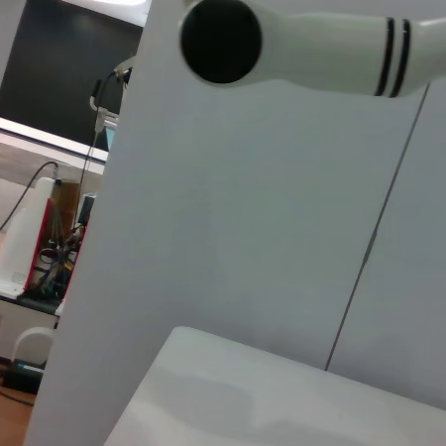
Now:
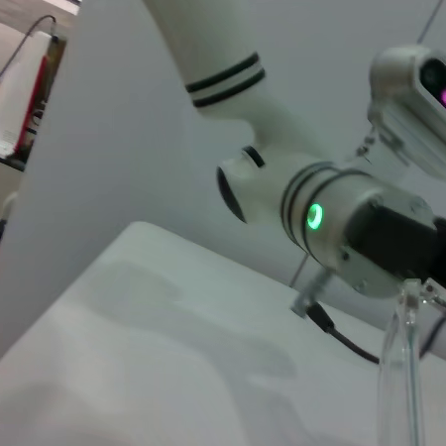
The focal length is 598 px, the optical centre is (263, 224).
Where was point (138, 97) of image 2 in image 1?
[169, 215]
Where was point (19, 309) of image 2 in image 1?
[66, 431]
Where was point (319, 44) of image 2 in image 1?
[323, 151]
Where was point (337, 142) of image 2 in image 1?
[350, 232]
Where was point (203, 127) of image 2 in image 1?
[229, 234]
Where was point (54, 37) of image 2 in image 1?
[57, 180]
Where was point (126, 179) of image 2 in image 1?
[162, 290]
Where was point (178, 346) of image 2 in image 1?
[245, 428]
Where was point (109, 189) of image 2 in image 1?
[147, 301]
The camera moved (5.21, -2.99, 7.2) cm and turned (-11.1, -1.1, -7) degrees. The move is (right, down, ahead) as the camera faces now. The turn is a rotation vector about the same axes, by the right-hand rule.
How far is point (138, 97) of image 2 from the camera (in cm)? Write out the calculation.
In image 1: (169, 215)
Lens distortion: small
Without the rotation = (169, 215) rotated by (11.1, 1.1, 7) degrees = (188, 87)
Disparity in x = 188 − 138 = 50 px
Pixels from centre = 188 − 263 = -75 px
Depth = (focal length × move right − pixels from centre × move ahead) ÷ disparity = (598 × 5.21 − (-75) × 7.2) ÷ 50 = (3115.58 − (-540)) ÷ 50 = 3655.58 ÷ 50 = 73.1 cm
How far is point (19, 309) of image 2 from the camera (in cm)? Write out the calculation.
In image 1: (66, 431)
Lens distortion: small
Without the rotation = (66, 431) rotated by (11.1, 1.1, 7) degrees = (71, 284)
Disparity in x = 71 − 19 = 52 px
Pixels from centre = 71 − 263 = -192 px
Depth = (focal length × move right − pixels from centre × move ahead) ÷ disparity = (598 × 5.21 − (-192) × 7.2) ÷ 52 = (3115.58 − (-1382.4)) ÷ 52 = 4497.98 ÷ 52 = 86.5 cm
